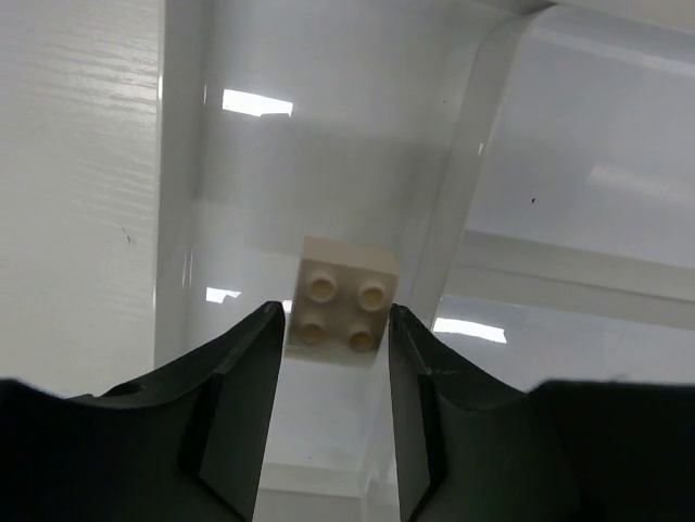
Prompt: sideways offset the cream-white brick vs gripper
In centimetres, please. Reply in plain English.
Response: Around 0.5 cm to the right.

